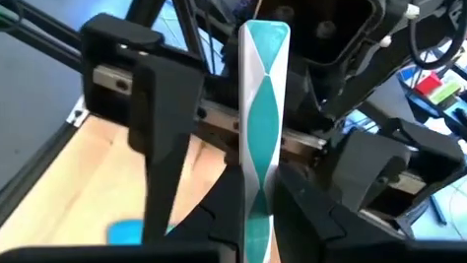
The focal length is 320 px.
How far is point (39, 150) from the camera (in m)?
0.421
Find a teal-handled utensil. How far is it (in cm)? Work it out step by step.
Location: (260, 121)
Edge pixels: (239, 157), (278, 161)
Apparent size = sqrt((278 - 239)^2 + (161 - 157)^2) = 39 px
Actual size ≈ 1.3 cm
Depth = focal length * actual size / apparent size = 320 * 1.3 / 39 = 10.7 cm
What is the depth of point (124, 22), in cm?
14.6
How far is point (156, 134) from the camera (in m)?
0.124
